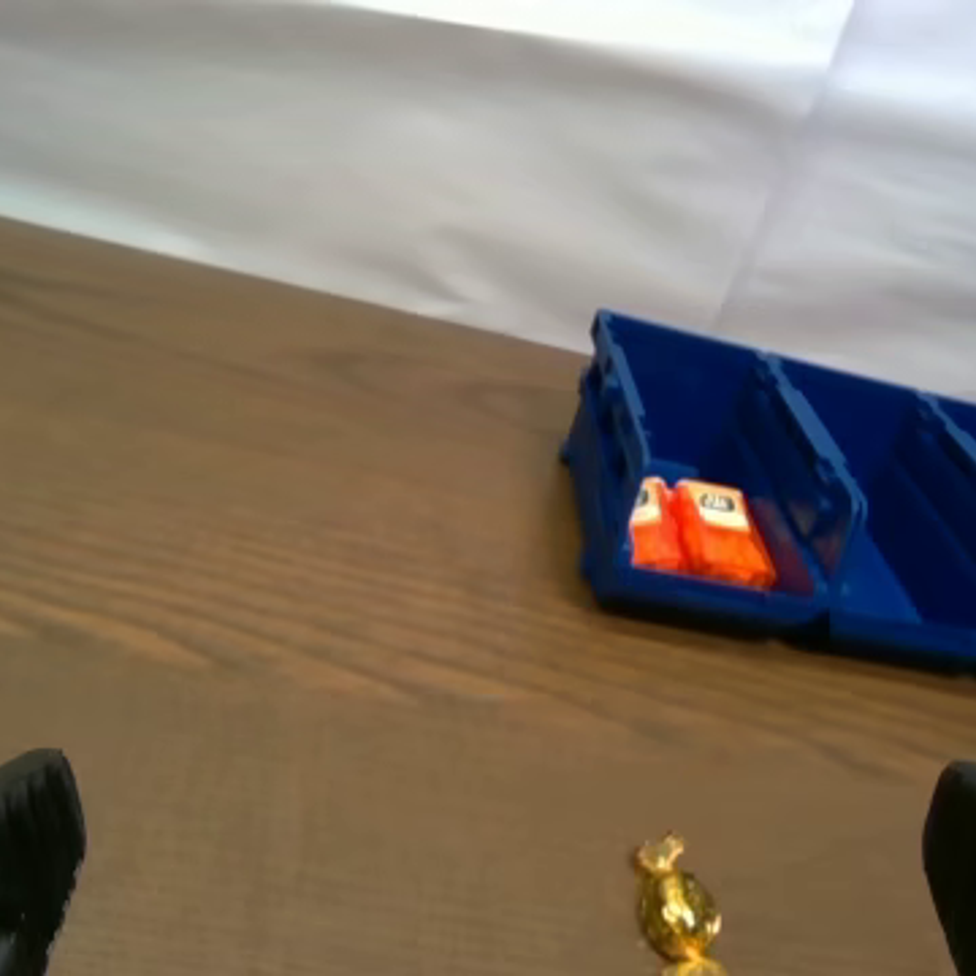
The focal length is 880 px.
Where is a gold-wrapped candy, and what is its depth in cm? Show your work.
Position in the image: (676, 906)
Opposite edges: (644, 930), (708, 898)
Apparent size = √((708 - 644)² + (930 - 898)²) = 72 px
True size ≈ 2.2 cm
Depth = focal length · true size / apparent size = 880 · 2.2 / 72 = 26.9 cm
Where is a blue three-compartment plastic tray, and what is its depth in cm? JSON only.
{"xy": [971, 546], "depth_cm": 42.7}
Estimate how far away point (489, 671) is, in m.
0.346
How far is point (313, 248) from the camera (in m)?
0.592
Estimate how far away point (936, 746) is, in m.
0.376
